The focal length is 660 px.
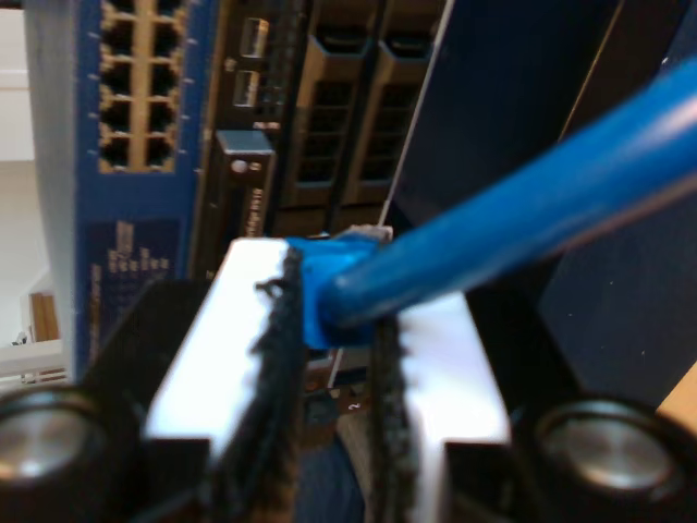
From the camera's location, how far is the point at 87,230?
279 millimetres

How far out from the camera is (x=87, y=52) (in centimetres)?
23.7

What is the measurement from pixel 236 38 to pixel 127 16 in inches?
1.54

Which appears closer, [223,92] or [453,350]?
[453,350]

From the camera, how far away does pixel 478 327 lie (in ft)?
0.276

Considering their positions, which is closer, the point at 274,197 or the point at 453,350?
the point at 453,350

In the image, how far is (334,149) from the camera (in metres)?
0.296

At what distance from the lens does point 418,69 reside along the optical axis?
286 mm

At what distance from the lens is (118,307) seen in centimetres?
30.6

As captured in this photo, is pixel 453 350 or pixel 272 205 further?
pixel 272 205

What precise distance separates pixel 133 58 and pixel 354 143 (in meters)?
0.099

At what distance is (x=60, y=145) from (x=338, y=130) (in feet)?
0.390

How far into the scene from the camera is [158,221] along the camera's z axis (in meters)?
0.289

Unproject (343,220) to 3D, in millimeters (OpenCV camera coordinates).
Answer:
(-6, -19, 326)

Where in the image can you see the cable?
(523, 196)

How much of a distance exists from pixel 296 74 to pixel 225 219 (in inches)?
2.61

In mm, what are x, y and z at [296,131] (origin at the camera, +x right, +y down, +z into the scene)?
(-25, -55, 283)

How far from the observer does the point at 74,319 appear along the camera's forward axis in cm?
30.3
